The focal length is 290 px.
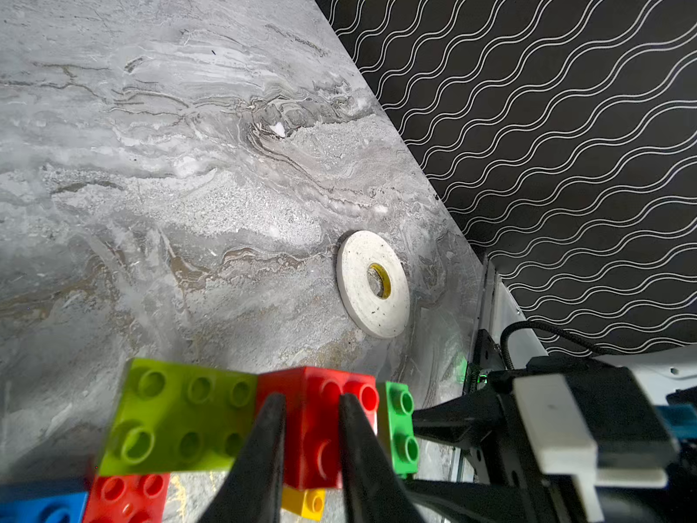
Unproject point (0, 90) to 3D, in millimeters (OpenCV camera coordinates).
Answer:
(-218, -100, 152)

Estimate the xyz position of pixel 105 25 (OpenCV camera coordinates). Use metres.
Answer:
(-0.203, -0.184, 0.213)

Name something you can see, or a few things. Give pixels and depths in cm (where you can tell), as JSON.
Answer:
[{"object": "green brick", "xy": [400, 425], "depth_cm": 13.4}, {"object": "lime plate", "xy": [178, 416], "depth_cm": 8.8}, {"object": "yellow brick", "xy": [303, 502]}, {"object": "red brick", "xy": [310, 448], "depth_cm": 8.6}]

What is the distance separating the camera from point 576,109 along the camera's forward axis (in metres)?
0.49

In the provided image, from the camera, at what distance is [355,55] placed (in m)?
0.58

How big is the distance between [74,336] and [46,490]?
2.70 inches

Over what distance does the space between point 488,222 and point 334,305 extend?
46.2cm

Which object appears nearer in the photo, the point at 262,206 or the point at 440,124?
the point at 262,206

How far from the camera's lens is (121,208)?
0.605 ft

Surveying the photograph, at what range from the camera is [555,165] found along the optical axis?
53.8cm

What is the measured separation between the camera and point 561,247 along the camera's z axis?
0.60m

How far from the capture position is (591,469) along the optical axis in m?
0.14

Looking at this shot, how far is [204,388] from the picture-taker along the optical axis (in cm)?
9.5

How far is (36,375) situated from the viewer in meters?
0.14

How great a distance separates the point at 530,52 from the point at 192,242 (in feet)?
1.82

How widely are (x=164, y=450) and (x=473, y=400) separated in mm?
201

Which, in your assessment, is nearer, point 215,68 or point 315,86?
point 215,68

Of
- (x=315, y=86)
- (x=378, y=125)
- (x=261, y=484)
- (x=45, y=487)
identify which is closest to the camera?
(x=261, y=484)
